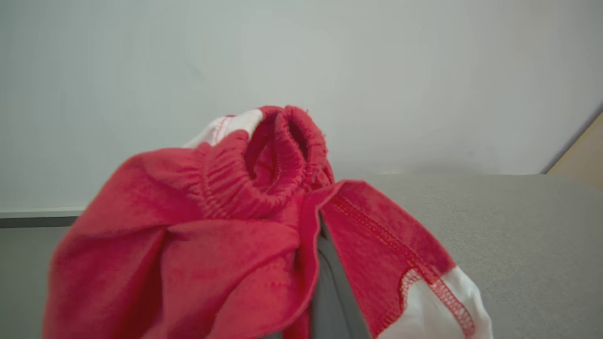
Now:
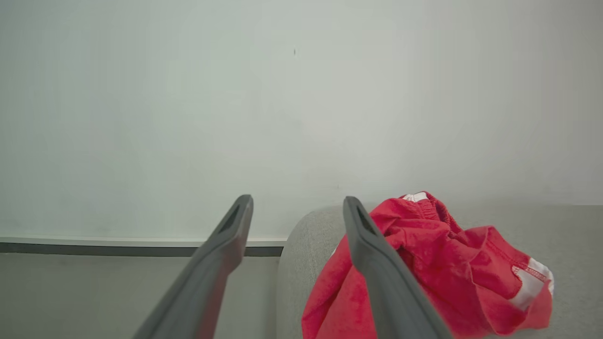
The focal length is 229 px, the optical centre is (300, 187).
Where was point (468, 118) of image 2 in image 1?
[441, 84]
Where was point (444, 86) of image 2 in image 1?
[415, 43]
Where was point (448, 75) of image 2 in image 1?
[422, 28]
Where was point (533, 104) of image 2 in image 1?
[516, 71]
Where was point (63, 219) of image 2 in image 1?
out of view
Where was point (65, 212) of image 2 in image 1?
out of view
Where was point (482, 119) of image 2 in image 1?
[456, 86]
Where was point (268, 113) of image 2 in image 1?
[195, 69]
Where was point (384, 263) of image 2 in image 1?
on the gripper
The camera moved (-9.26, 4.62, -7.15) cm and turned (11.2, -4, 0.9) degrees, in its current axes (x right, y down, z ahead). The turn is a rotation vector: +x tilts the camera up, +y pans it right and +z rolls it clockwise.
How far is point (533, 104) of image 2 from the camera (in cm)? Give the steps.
Match in image 1: (516, 71)
Lens distortion: too large to triangulate
Estimated depth ≈ 59.3 cm
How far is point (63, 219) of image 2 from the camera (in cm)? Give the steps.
Match in image 1: out of view, so can't triangulate
Estimated depth ≈ 61.6 cm
